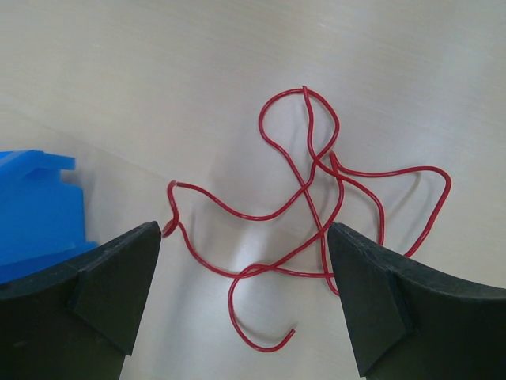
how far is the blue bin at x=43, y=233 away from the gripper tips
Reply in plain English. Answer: The blue bin lies roughly 12.3 cm from the fingertips.
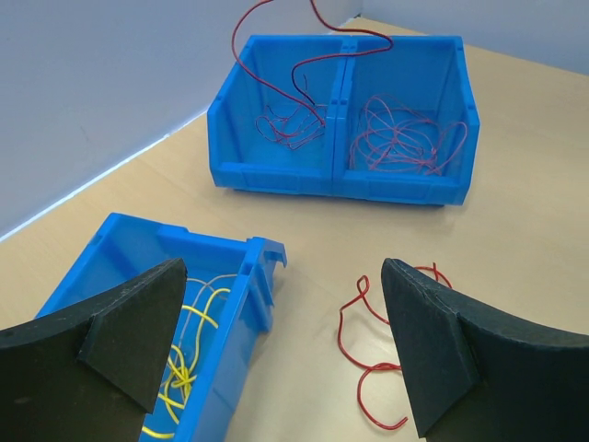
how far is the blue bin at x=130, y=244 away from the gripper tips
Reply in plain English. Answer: The blue bin at x=130, y=244 lies roughly 25.0 cm from the fingertips.
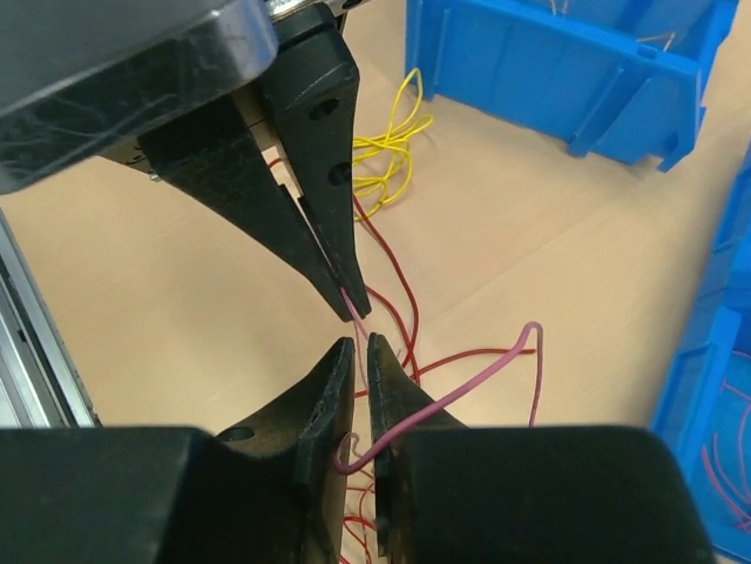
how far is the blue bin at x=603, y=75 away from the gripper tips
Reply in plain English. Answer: The blue bin at x=603, y=75 lies roughly 26.7 cm from the fingertips.
